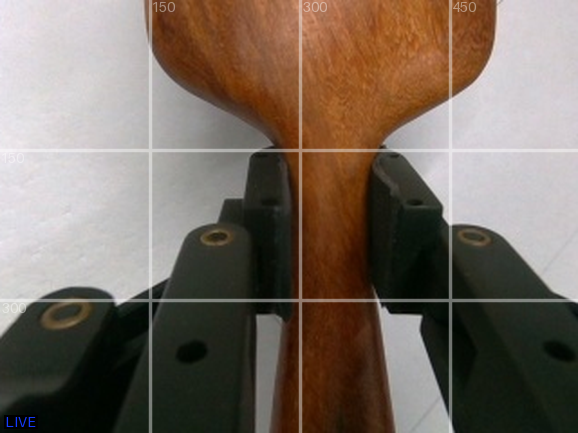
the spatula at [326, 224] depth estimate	10 centimeters
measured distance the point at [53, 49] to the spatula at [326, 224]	12 centimeters
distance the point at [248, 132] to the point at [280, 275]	7 centimeters
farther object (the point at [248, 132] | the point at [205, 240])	The point at [248, 132]
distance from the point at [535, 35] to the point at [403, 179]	13 centimeters
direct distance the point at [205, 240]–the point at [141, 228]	6 centimeters
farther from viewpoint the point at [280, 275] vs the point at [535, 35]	The point at [535, 35]
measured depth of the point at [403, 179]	9 centimeters
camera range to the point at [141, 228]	13 centimeters
